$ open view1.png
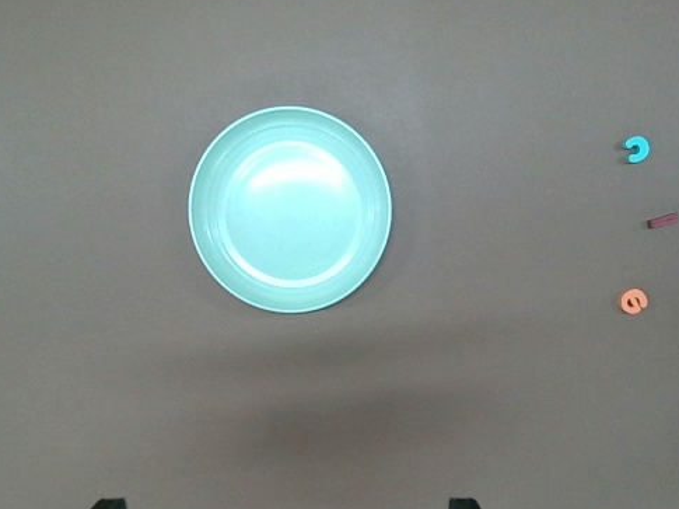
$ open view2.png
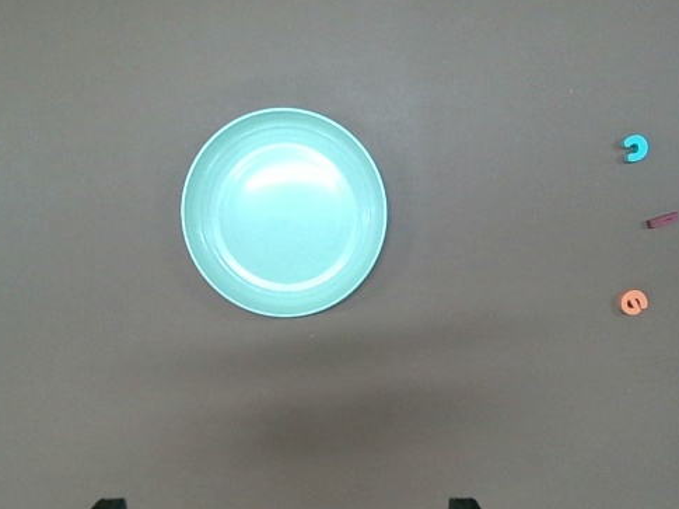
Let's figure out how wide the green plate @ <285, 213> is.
19.6 cm
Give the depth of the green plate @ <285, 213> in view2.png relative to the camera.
53.5 cm, roughly.
